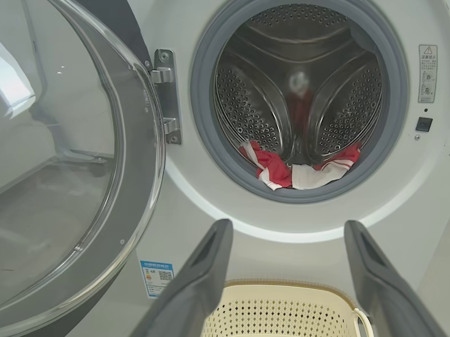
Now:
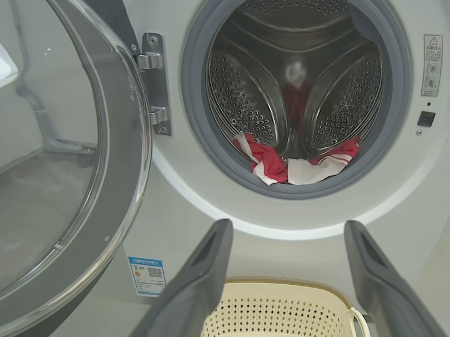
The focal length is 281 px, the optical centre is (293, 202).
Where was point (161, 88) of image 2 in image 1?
[172, 100]
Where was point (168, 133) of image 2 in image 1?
[178, 142]
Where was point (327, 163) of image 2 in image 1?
[330, 168]
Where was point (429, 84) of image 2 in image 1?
[425, 91]
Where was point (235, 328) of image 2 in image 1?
[243, 330]
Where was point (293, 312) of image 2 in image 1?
[299, 314]
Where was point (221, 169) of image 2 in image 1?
[228, 175]
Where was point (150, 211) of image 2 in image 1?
[161, 216]
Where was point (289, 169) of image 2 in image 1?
[294, 174]
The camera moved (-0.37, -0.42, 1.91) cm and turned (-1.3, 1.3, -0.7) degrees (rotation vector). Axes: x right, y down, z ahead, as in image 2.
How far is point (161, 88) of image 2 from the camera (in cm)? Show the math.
Match in image 1: (172, 100)
Lens distortion: small
Without the rotation = (172, 100) rotated by (1.3, -1.3, 0.7) degrees = (165, 90)
Disparity in x = 165 - 161 = 4 px, too small to triangulate
Depth: about 38.2 cm
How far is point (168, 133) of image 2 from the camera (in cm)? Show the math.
Match in image 1: (178, 142)
Lens distortion: small
Without the rotation = (178, 142) rotated by (1.3, -1.3, 0.7) degrees = (171, 133)
Disparity in x = 171 - 168 = 3 px, too small to triangulate
Depth: about 41.8 cm
